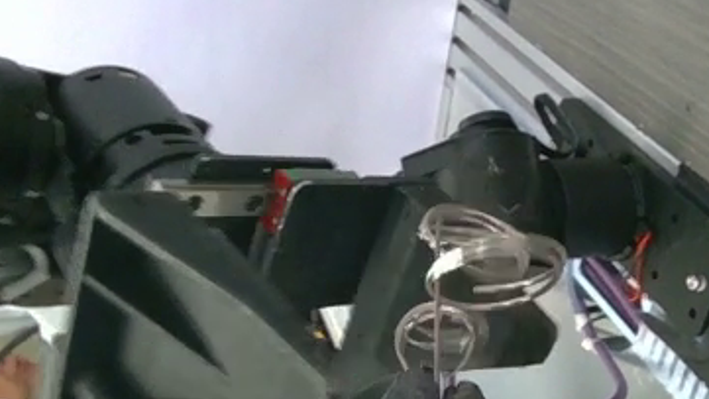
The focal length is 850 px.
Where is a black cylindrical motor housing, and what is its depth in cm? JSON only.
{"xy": [134, 140], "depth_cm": 28.5}
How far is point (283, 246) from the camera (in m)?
0.26
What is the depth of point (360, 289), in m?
0.29
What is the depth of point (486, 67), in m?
0.72
